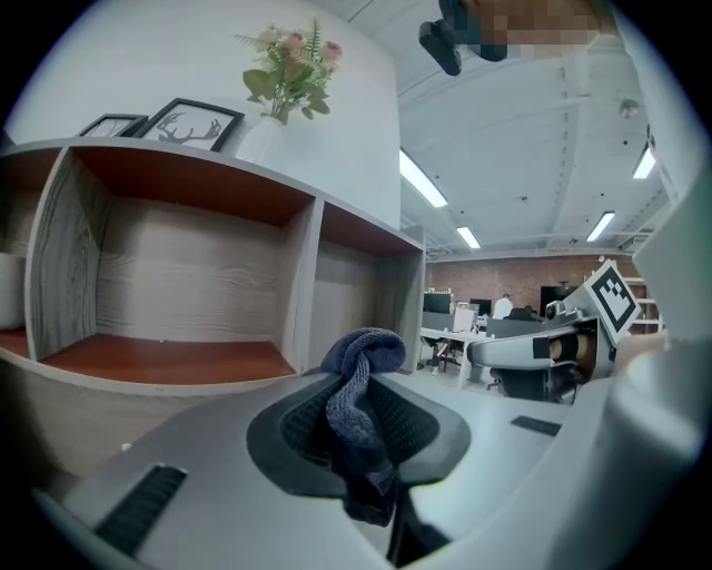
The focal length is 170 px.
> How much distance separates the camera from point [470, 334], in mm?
Roughly 1937 mm.
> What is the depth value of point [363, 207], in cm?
Point [363, 207] sits about 40.8 cm away.
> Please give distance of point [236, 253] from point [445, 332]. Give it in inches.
Roughly 100.7 in in a straight line.
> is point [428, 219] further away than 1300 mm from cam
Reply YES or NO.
YES.
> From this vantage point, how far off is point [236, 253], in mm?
It's 228 mm away.
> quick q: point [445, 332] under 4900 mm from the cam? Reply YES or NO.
YES.
